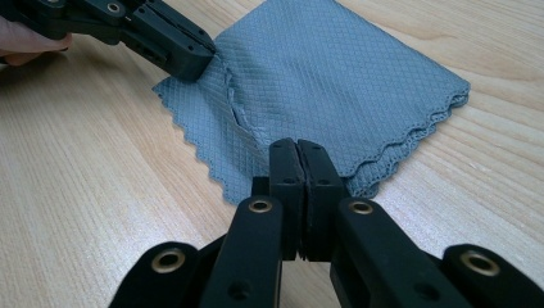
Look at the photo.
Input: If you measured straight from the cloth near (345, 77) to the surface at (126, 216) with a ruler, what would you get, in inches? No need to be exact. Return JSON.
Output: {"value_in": 5}
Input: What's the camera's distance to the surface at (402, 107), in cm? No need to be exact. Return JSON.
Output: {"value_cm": 12}
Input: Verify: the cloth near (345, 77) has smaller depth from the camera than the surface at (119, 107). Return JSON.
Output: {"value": true}
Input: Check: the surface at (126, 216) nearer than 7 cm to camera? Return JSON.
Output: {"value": false}
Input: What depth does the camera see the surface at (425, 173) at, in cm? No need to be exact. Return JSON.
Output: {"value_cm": 12}
